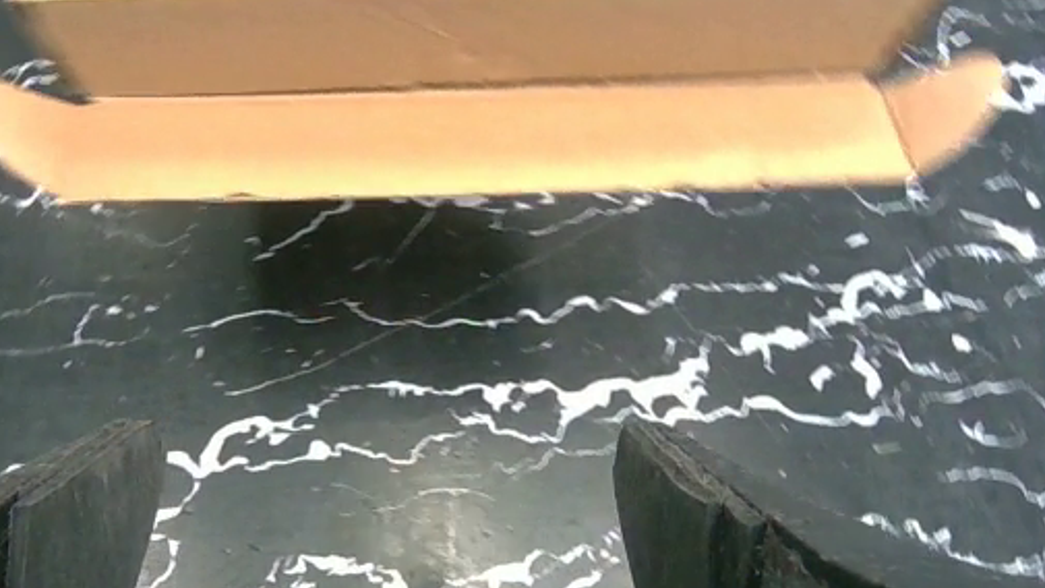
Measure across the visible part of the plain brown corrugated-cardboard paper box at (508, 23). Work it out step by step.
Actual size ~ 19.6 cm
Edges: (27, 23), (919, 23)
Size in the image = 919 - 27 = 892 px
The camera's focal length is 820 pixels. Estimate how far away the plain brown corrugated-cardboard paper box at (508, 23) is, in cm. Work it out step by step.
Distance = focal length * actual size / size in the image = 820 * 19.6 / 892 = 18.0 cm
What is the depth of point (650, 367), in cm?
31.8
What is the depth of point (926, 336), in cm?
33.6
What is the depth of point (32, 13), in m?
0.170
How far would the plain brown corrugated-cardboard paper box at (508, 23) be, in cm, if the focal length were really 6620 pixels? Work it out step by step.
Distance = focal length * actual size / size in the image = 6620 * 19.6 / 892 = 145.5 cm
